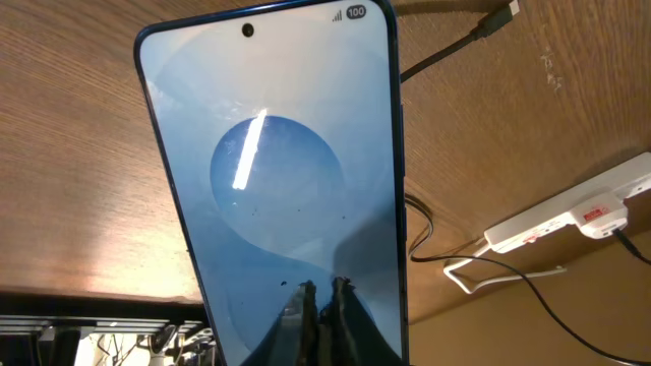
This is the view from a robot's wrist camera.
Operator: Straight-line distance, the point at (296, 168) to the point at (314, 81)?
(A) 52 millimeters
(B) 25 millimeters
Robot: (B) 25 millimeters
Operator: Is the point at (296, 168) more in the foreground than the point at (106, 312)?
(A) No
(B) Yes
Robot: (B) Yes
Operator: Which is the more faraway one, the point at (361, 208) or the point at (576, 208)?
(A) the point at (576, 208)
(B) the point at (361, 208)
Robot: (A) the point at (576, 208)
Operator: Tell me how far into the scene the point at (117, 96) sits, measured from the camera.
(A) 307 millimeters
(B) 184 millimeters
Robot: (B) 184 millimeters
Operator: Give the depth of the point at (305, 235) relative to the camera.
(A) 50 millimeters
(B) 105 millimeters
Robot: (B) 105 millimeters
